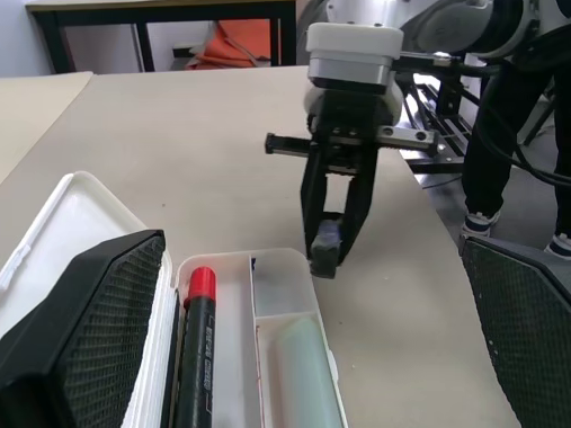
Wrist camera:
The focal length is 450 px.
i need the depth for the point at (151, 257) ~9.6 cm
depth check: the point at (169, 183) vs the green marker at (311, 413), which is farther the point at (169, 183)
Taking 40 cm as the threshold, is the case at (58, 211) beyond it from the camera? (yes/no) no
From the camera, how far is the point at (320, 37)? ~24.2 cm
Which of these is closer to the viewer: the point at (433, 143) or the point at (508, 281)? the point at (508, 281)
